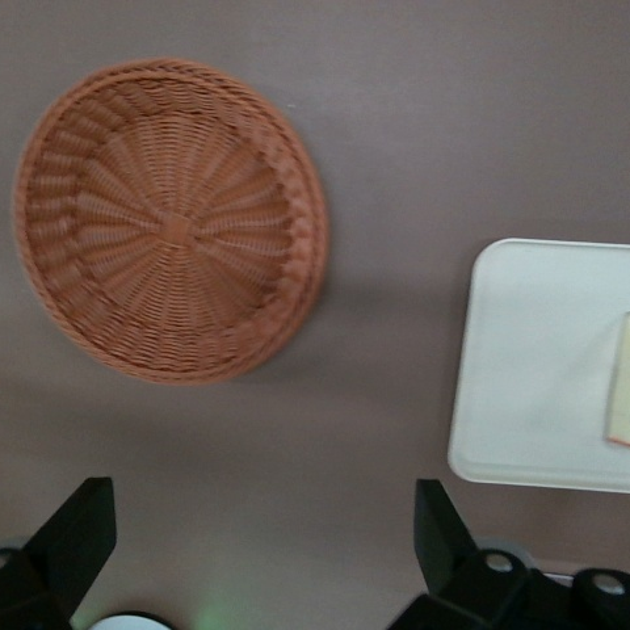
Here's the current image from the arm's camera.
Find the basket and give the pixel. Answer: (172, 217)
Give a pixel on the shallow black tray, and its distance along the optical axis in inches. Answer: The camera can't see the shallow black tray from here.
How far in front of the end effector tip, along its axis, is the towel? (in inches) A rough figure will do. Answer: This photo doesn't show any towel.
